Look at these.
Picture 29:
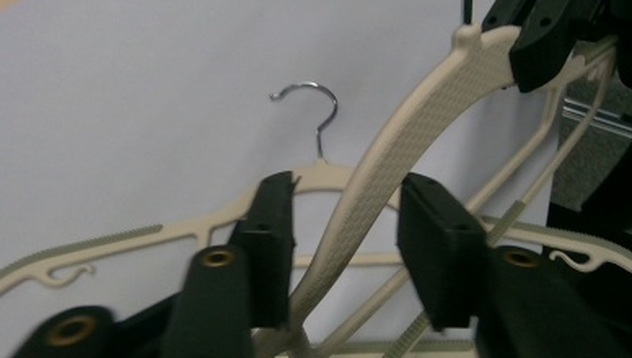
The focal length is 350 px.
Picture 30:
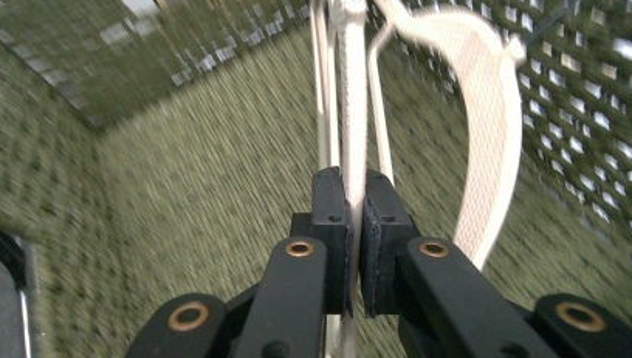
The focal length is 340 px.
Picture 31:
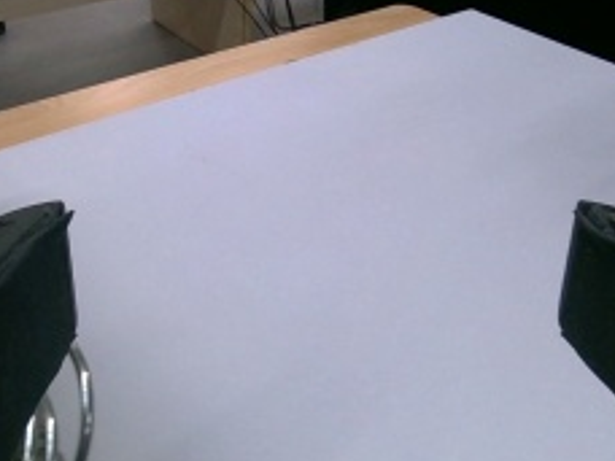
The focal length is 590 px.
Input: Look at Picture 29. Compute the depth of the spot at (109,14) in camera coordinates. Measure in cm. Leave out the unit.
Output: 33.3
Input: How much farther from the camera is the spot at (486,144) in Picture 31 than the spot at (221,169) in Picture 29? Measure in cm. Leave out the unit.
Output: 23.2
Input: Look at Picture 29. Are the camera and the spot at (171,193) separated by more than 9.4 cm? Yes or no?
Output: Yes
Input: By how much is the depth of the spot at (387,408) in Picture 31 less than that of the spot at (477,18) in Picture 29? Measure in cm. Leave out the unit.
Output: 5.2
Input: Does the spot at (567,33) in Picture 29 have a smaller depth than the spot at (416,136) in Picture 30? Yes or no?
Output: Yes
